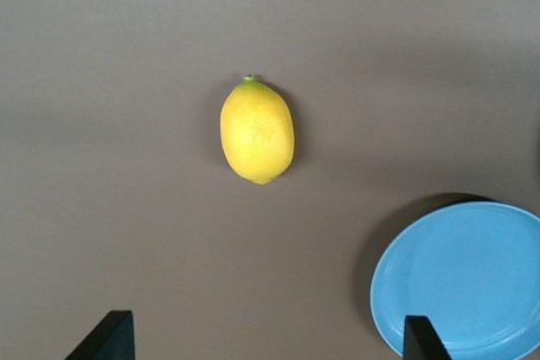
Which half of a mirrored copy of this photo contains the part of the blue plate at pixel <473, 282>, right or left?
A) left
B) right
A
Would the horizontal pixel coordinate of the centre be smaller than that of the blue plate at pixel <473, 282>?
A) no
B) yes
B
